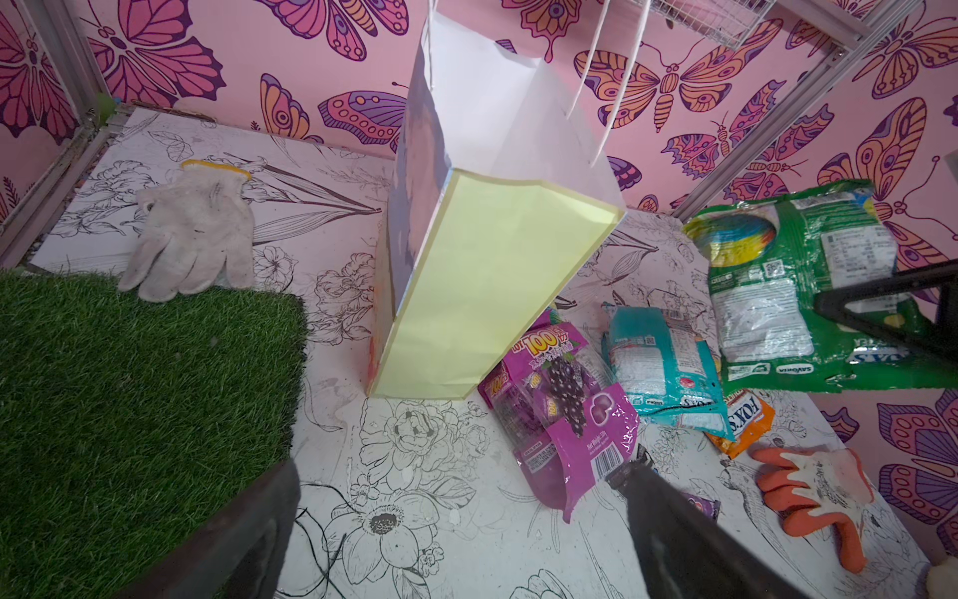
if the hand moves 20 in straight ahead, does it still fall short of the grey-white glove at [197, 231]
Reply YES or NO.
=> NO
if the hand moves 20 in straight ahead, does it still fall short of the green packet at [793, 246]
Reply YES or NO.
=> NO
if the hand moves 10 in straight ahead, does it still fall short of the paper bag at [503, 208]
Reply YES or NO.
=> NO
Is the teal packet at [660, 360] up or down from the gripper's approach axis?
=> down
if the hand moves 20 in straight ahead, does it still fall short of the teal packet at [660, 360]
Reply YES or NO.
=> NO
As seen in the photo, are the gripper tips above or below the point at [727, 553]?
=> above
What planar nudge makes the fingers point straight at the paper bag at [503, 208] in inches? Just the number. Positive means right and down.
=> 1.0, -1.8
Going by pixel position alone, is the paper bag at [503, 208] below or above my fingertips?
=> above
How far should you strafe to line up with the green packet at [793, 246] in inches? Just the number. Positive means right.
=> 10.5
